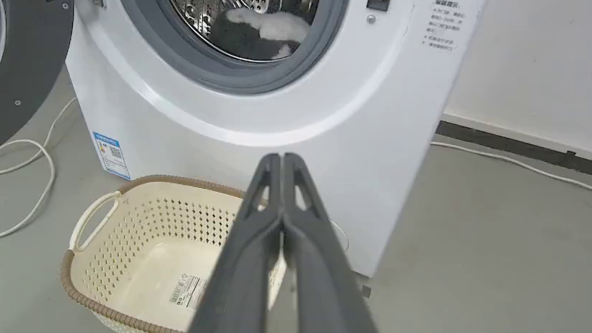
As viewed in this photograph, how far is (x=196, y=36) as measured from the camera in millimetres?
571

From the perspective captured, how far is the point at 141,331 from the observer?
0.43 m

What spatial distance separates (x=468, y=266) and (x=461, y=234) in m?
0.07

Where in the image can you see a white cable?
[53, 177]

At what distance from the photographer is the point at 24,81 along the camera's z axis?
1.470ft

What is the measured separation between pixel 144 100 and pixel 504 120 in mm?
862

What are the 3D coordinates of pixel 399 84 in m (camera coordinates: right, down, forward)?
(0.114, -0.091, 0.394)

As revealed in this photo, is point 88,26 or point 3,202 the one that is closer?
point 88,26

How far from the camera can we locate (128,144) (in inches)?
26.11

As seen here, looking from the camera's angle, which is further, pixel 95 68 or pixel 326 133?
pixel 95 68

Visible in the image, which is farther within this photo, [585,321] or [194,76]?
[585,321]

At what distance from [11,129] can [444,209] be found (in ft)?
2.69

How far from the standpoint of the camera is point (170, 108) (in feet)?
1.88

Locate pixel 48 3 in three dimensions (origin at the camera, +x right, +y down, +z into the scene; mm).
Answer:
(-334, -219, 437)

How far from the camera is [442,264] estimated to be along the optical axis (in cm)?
70.6

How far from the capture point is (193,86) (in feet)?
1.76

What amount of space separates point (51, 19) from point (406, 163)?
513 millimetres

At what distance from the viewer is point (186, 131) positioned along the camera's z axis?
578mm
